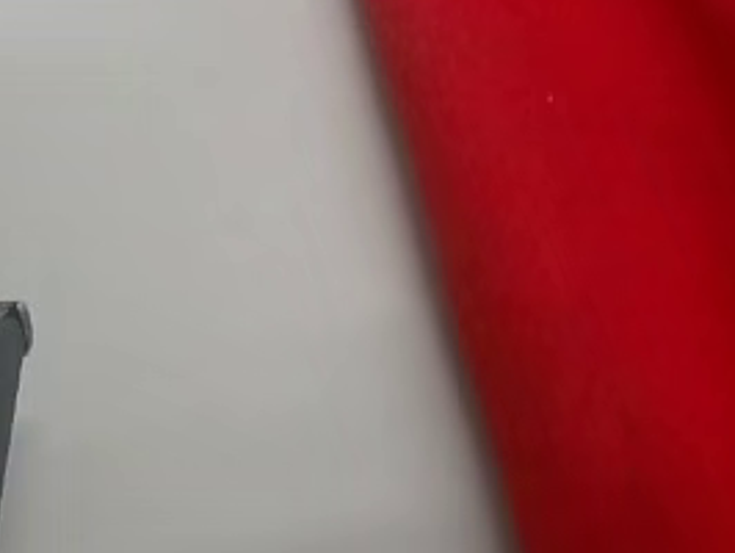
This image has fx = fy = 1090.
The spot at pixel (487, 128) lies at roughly 14 centimetres from the camera.
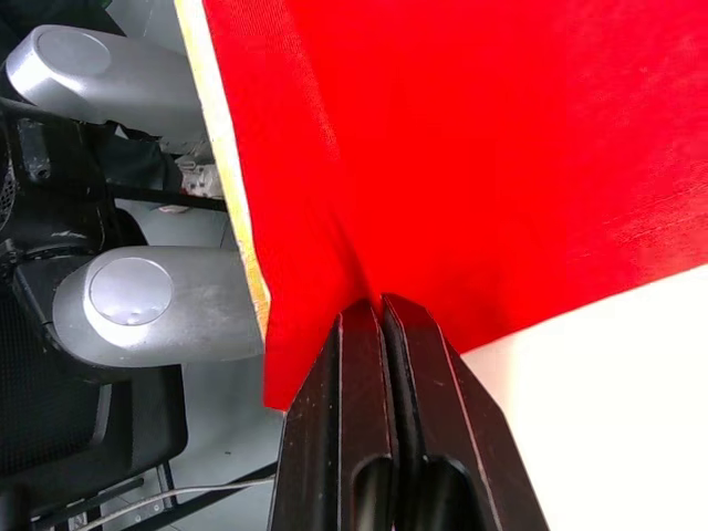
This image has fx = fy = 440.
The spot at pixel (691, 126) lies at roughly 11 centimetres from the camera.
